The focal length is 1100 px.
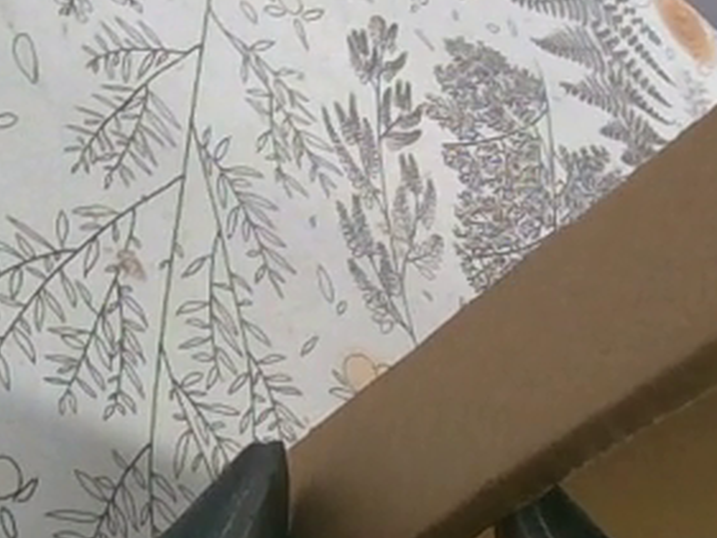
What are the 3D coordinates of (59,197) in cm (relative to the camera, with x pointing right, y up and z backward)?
(-5.5, 1.3, -20.6)

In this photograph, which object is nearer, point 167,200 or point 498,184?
point 167,200

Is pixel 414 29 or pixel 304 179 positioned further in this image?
pixel 414 29

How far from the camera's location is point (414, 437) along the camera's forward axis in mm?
132

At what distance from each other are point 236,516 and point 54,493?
71mm

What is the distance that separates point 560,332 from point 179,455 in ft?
0.313

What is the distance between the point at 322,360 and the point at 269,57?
8.3 centimetres

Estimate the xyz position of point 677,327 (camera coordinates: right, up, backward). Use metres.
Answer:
(0.031, -0.006, -0.106)

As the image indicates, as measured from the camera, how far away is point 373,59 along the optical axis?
0.984ft

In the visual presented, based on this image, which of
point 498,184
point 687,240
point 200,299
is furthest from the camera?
point 498,184

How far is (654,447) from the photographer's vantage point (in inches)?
6.72

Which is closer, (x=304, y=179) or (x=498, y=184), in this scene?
(x=304, y=179)

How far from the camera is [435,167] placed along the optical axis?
11.60 inches

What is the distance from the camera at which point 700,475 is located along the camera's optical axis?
0.176m

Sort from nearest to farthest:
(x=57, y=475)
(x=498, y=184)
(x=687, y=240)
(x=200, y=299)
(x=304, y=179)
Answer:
(x=687, y=240)
(x=57, y=475)
(x=200, y=299)
(x=304, y=179)
(x=498, y=184)

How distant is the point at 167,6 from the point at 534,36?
15.9cm

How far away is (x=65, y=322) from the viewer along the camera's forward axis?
193 millimetres

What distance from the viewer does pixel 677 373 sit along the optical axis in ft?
0.344

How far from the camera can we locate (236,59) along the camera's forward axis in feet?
0.855

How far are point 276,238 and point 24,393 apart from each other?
7.5 centimetres

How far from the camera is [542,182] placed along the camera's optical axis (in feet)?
1.079

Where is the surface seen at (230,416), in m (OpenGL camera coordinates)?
(-0.024, -0.028, -0.206)
